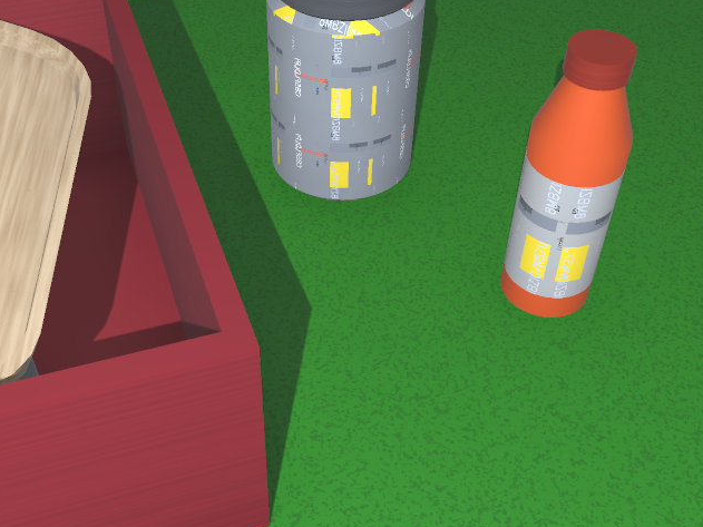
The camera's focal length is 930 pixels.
Prompt: Give the depth of the surface at (x=379, y=61) relative to the camera.
[A] 955 millimeters
[B] 501 millimeters
[C] 262 millimeters
Response: [B] 501 millimeters

Prompt: Please report the distance between the lens and the bottle located at (x=570, y=177).
[A] 662 millimeters
[B] 441 millimeters
Response: [B] 441 millimeters

Prompt: Compute the norm of the vector from the surface at (x=136, y=152) to the surface at (x=201, y=474).
[A] 231 millimeters
[B] 494 millimeters
Response: [A] 231 millimeters

Prompt: Distance, the surface at (x=87, y=288) to the bottle located at (x=570, y=177)?
[A] 261 millimeters
[B] 441 millimeters
Response: [A] 261 millimeters

